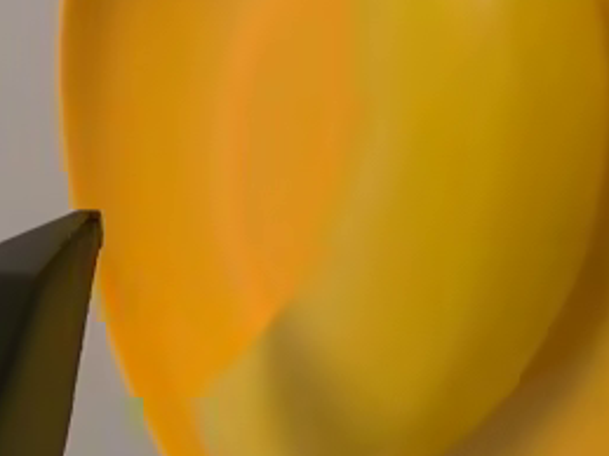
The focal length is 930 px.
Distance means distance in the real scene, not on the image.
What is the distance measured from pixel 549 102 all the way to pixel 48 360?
0.07m

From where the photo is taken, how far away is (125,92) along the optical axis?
0.18 metres

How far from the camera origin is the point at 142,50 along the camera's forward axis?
178 mm

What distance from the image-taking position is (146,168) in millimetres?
191

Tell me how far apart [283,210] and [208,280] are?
0.03 metres

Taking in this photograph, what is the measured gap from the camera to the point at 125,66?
0.595ft

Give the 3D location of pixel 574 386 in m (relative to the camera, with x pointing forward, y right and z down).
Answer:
(0.143, 0.041, 0.024)

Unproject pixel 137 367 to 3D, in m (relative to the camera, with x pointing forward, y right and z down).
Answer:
(0.206, -0.037, 0.031)

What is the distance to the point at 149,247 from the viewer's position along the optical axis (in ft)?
0.65

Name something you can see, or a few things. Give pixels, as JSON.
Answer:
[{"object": "curved yellow toy banana", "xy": [424, 137]}]

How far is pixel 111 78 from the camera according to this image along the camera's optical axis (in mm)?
183

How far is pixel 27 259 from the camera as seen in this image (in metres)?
0.11

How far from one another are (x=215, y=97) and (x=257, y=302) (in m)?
0.04

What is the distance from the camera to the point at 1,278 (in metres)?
0.10
